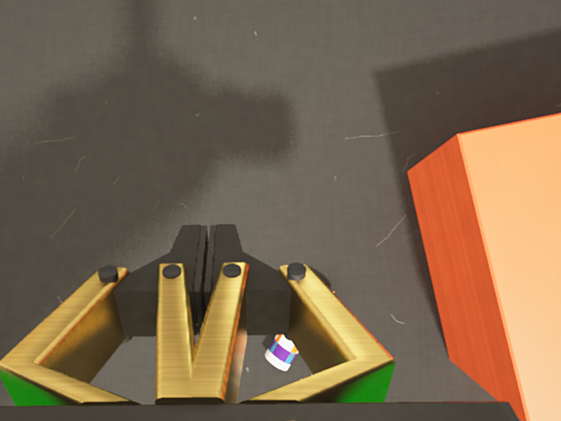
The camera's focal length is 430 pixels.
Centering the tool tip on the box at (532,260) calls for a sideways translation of 4 in to the right.
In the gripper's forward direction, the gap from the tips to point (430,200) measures 3 in.
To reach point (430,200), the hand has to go right.
